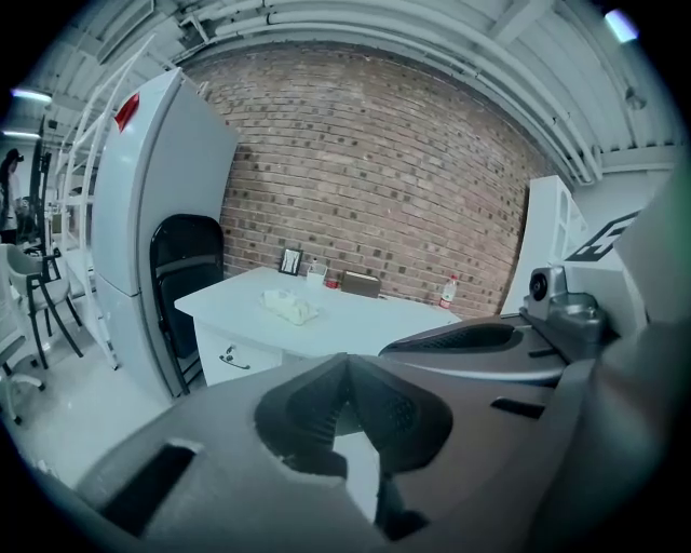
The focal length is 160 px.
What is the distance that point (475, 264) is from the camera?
3.194 ft

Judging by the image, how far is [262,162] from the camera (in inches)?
31.05

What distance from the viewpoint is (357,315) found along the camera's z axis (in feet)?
2.030

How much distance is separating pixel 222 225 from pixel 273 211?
1.182ft

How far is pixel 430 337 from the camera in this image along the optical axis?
10.9 centimetres

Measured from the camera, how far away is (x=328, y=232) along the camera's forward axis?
899 millimetres

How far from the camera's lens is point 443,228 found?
0.912 metres

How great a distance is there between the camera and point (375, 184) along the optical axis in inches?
33.23

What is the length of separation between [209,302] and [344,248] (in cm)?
69.6

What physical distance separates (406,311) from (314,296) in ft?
1.508

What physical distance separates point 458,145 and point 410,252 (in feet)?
2.711

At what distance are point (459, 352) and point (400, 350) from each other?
3.7cm

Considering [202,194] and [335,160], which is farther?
[335,160]

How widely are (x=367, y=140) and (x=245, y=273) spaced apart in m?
0.992

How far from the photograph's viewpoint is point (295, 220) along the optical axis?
2.877 ft

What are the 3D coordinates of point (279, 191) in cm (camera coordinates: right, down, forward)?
(-38.3, -47.5, 83.5)

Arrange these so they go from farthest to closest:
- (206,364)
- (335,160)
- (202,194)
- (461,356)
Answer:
1. (335,160)
2. (202,194)
3. (206,364)
4. (461,356)

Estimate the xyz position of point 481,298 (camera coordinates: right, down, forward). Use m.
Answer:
(1.035, 0.185, 1.037)

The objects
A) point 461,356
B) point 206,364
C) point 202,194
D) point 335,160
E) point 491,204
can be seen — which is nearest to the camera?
point 461,356

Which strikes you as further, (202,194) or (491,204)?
(491,204)

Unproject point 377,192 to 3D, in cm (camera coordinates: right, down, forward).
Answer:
(17.6, -46.3, 85.6)

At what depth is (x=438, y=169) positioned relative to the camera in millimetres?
827

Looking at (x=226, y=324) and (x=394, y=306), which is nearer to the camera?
(x=226, y=324)
